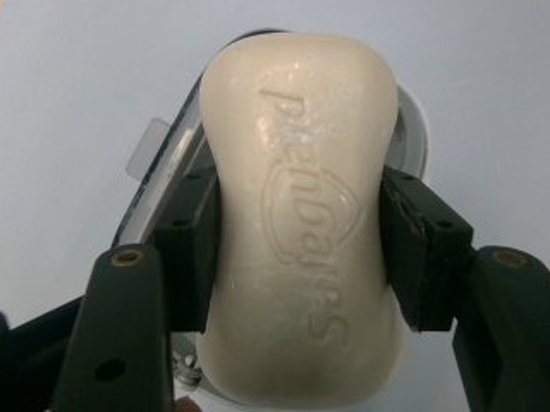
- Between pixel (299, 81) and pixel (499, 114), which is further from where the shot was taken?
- pixel (499, 114)
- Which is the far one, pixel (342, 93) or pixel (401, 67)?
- pixel (401, 67)
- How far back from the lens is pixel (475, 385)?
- 6.9cm
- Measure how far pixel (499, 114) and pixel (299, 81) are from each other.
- 14.2cm
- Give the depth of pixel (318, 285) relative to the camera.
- 8.4cm
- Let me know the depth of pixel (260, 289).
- 8.4cm
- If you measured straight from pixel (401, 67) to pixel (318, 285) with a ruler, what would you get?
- 14.5cm
